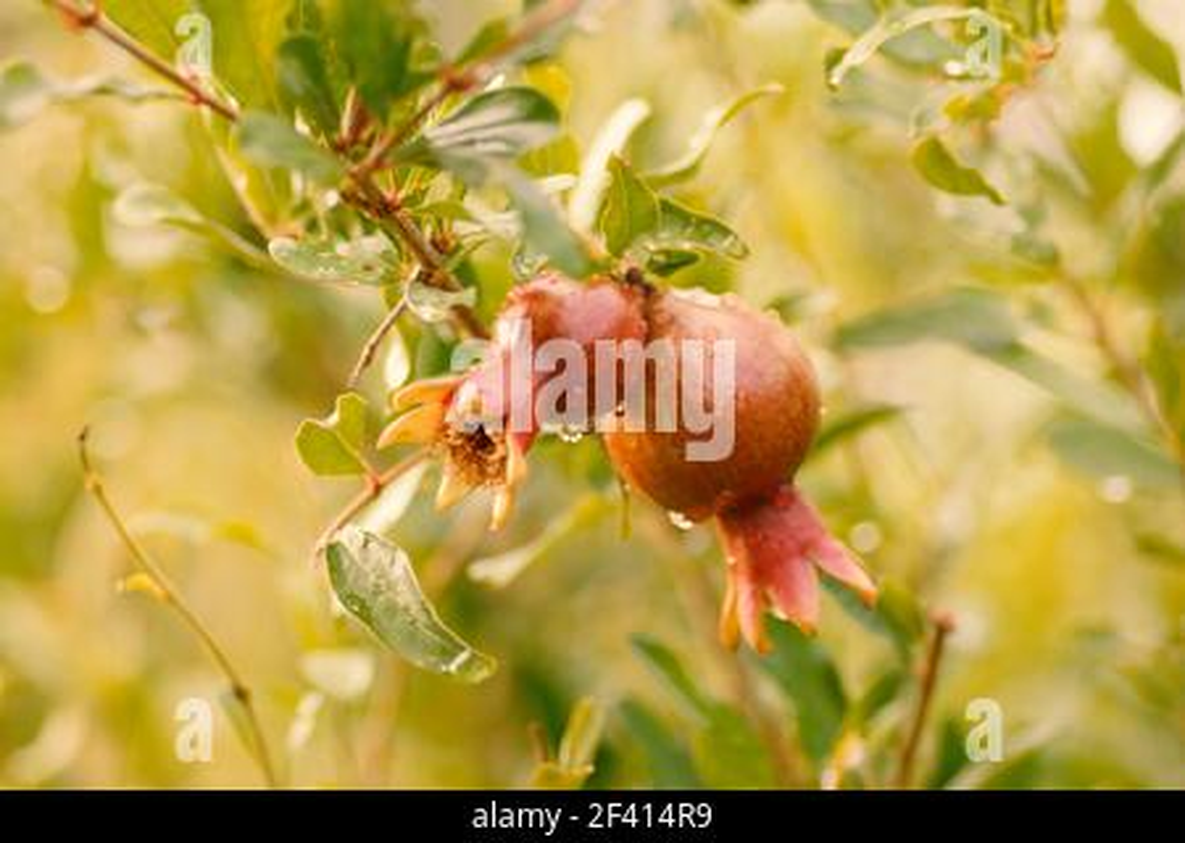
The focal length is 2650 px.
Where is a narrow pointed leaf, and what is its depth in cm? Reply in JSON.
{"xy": [398, 607], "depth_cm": 45.3}
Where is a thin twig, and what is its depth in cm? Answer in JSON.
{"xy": [180, 612], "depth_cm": 53.3}
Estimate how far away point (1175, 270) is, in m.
0.680
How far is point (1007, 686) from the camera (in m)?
0.723
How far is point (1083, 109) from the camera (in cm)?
66.1
